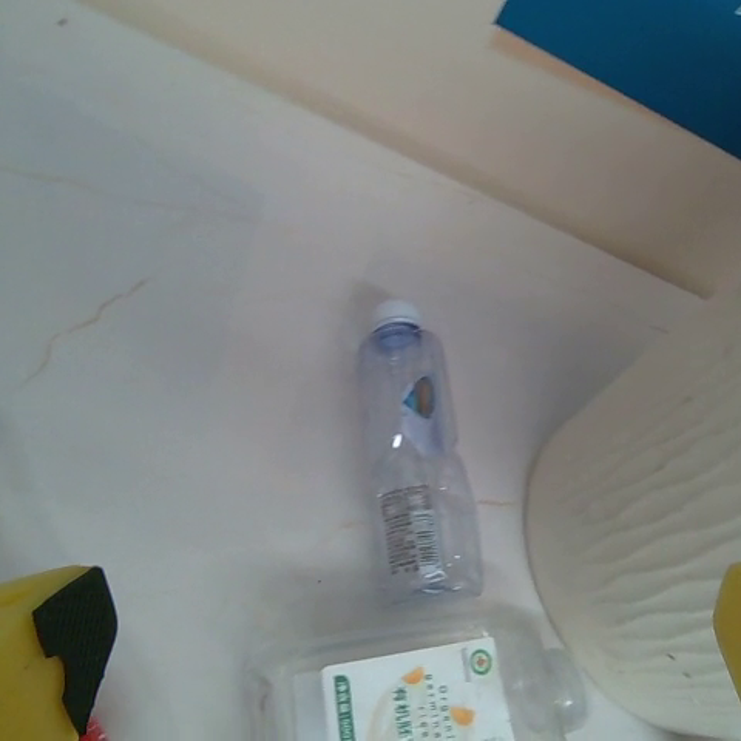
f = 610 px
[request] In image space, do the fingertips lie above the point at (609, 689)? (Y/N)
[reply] Y
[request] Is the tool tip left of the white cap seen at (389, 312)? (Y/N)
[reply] N
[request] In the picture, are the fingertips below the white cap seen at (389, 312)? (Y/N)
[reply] Y
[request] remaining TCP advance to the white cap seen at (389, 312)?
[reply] 0.289 m
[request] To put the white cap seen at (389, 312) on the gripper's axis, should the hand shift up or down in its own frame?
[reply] down
